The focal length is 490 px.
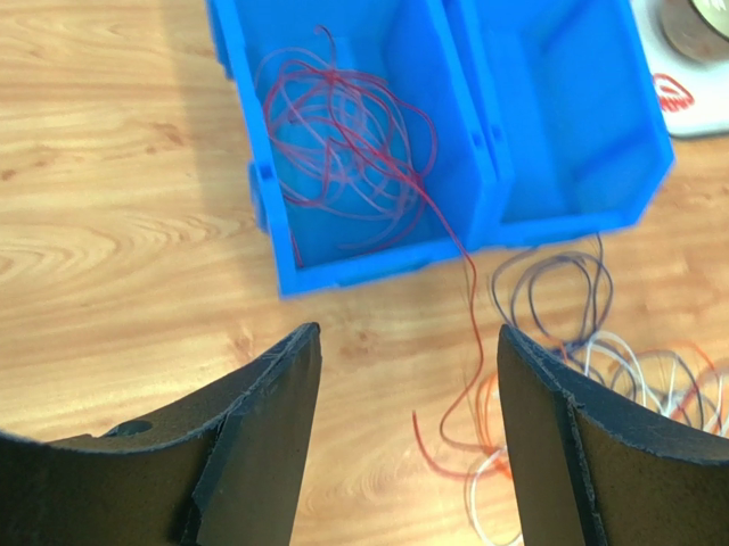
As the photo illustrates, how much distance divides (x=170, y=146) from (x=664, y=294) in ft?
1.536

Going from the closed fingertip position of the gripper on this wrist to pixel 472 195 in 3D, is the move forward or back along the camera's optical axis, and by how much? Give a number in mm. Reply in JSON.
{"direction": "forward", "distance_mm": 189}

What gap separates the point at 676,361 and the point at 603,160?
0.684 ft

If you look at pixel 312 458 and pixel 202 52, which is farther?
pixel 202 52

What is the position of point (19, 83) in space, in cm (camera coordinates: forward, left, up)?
(39.3, 25.6, 14.2)

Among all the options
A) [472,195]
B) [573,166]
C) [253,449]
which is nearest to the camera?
[253,449]

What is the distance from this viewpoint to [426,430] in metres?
0.393

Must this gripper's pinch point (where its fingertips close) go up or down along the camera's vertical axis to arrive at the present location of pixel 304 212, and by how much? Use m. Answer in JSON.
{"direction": "up", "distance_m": 0.069}

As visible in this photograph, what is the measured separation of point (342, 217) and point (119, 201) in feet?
0.552

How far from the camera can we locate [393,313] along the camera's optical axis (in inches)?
16.05

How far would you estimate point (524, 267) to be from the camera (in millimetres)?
436

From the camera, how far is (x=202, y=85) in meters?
0.417

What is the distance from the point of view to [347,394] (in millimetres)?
389

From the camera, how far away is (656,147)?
357mm

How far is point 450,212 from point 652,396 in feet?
0.866

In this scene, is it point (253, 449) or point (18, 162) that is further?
point (18, 162)

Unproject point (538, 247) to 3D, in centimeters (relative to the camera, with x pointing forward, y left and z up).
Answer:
(44.2, -16.1, 2.4)

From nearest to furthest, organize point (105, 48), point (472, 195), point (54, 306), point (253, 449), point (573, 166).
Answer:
point (253, 449)
point (472, 195)
point (54, 306)
point (105, 48)
point (573, 166)

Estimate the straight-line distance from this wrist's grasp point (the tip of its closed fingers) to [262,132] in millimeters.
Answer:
198

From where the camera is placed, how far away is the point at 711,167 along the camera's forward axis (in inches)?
19.70

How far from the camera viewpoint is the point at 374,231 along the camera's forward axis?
417mm

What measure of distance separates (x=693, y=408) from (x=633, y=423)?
468 millimetres

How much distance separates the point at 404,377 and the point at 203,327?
0.160 meters

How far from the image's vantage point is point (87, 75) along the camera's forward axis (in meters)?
0.403

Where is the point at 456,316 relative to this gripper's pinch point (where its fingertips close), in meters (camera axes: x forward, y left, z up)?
(0.268, -0.066, -0.018)

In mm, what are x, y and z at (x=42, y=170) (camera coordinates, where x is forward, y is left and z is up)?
(384, 235, 76)

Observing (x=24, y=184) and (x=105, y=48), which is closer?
(x=24, y=184)
